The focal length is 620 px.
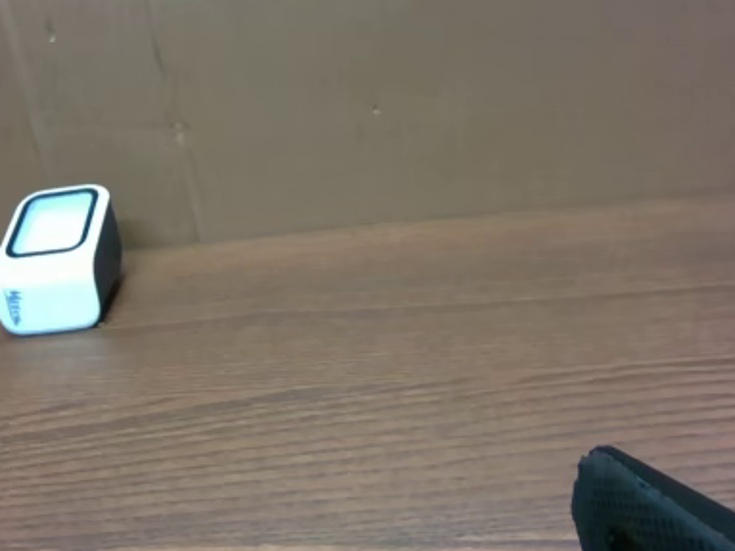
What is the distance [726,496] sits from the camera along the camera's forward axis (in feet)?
1.054

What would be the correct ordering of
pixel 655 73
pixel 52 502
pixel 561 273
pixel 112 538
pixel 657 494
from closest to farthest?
pixel 657 494 < pixel 112 538 < pixel 52 502 < pixel 561 273 < pixel 655 73

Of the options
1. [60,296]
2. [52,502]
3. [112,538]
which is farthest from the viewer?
[60,296]

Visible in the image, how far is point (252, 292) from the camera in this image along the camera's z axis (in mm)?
533

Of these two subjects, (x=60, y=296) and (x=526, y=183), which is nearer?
(x=60, y=296)

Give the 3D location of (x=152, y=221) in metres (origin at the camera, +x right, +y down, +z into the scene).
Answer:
(-0.225, -0.056, 0.628)

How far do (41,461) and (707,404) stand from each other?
390 millimetres

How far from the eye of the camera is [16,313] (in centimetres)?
48.2

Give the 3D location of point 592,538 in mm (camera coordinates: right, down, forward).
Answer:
(32, 38, 97)

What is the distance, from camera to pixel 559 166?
2.027 ft

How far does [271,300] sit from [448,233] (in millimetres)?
189

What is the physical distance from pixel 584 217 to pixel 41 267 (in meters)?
0.486

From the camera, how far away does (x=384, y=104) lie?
22.94 inches

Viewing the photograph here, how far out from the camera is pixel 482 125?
1.956ft

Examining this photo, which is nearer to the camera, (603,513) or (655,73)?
(603,513)

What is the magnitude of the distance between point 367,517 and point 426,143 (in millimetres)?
380

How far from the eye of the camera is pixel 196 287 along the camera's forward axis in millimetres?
552

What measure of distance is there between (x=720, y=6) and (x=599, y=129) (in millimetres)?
133

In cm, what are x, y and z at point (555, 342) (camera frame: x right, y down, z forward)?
(12.3, 4.4, 43.8)

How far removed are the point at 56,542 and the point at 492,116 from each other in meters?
0.489

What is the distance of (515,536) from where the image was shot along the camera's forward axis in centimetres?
30.6

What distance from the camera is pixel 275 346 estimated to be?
0.458 metres

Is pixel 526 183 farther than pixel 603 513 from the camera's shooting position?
Yes
